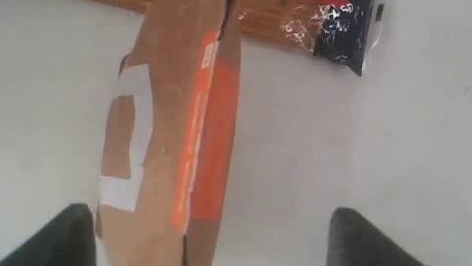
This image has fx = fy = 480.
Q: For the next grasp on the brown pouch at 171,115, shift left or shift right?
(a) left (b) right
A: a
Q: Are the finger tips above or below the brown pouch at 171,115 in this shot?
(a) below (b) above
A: a
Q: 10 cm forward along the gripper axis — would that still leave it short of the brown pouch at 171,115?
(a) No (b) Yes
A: a
